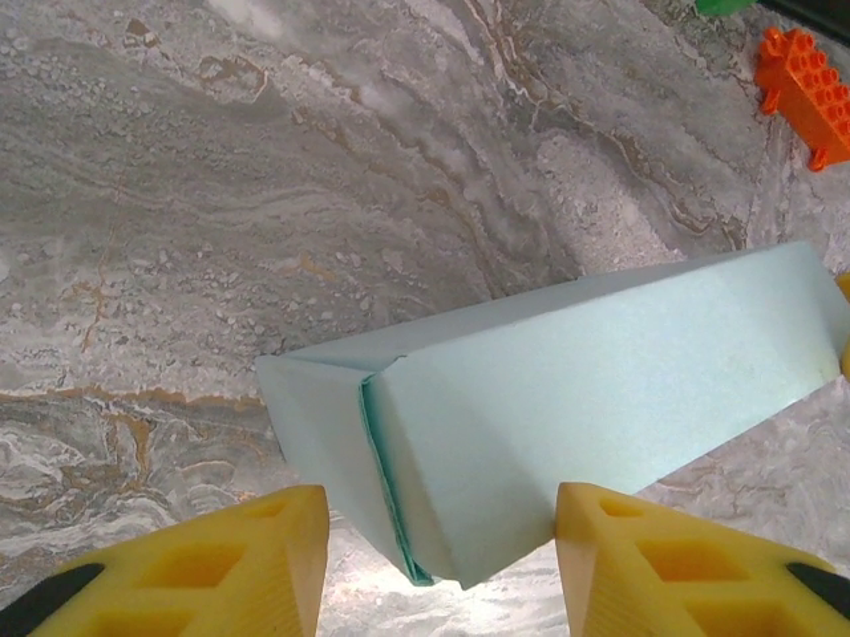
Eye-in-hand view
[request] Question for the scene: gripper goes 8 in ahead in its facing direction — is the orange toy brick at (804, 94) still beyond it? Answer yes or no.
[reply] Yes.
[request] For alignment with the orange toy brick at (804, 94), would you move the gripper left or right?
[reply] Right.
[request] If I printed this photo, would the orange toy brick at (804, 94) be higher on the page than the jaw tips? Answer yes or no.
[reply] Yes.
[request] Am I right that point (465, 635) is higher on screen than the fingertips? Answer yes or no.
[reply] No.
